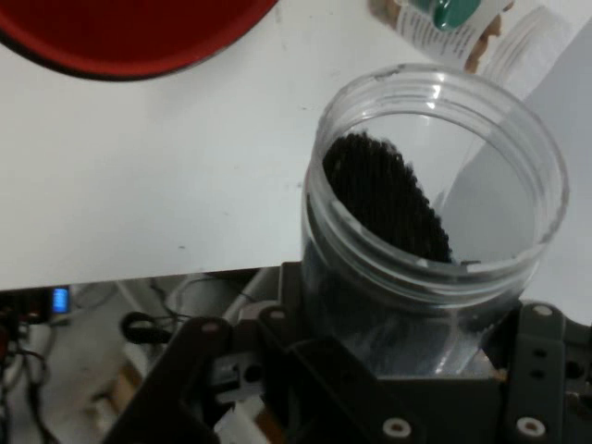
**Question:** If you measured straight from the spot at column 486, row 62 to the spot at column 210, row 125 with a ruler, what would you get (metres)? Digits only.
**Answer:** 0.178

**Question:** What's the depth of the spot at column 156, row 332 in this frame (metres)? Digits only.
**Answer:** 0.736

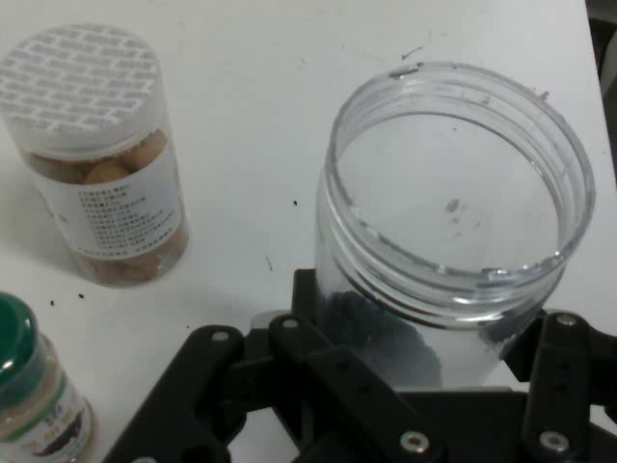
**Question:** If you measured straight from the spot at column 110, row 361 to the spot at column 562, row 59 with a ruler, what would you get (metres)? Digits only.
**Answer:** 0.386

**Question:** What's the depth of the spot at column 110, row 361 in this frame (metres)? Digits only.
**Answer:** 0.290

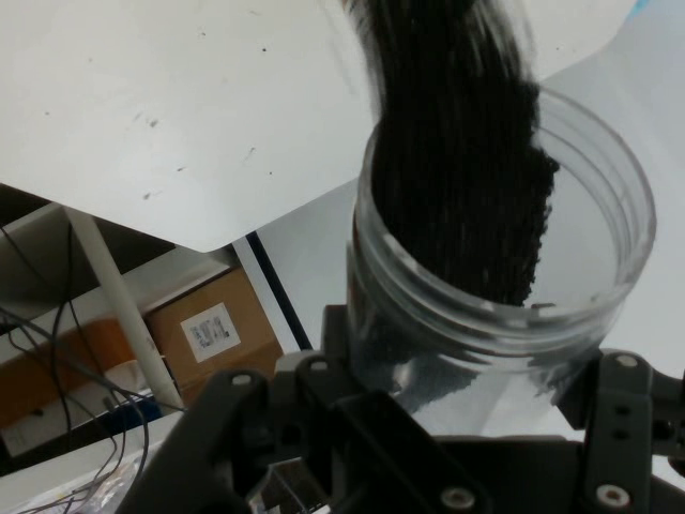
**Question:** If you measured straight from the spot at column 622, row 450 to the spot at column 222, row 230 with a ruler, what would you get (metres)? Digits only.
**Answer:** 0.722

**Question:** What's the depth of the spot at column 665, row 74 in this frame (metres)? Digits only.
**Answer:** 0.962

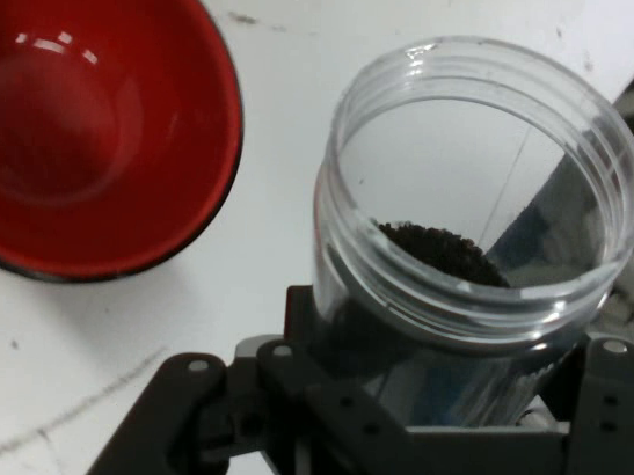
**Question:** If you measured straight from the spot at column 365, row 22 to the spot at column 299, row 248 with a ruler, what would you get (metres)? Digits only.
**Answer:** 0.162

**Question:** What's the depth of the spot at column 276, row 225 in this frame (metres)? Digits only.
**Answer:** 0.423

